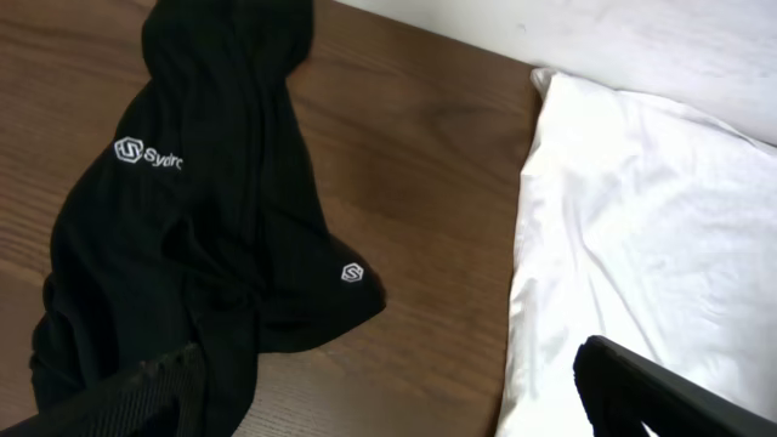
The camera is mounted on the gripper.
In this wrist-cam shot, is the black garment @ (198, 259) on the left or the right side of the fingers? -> Left
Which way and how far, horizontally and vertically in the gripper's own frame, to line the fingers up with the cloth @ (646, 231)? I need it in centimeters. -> Right 26 cm / down 11 cm
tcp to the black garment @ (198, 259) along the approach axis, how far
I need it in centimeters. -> 18 cm
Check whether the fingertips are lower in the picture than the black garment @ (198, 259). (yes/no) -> Yes
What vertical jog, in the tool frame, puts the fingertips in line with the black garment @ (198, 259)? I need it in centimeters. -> Down 9 cm
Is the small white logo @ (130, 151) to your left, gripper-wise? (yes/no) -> Yes
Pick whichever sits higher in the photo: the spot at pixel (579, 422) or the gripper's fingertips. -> The gripper's fingertips
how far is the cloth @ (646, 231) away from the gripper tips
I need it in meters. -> 0.40 m
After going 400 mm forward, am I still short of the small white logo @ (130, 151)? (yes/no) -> No
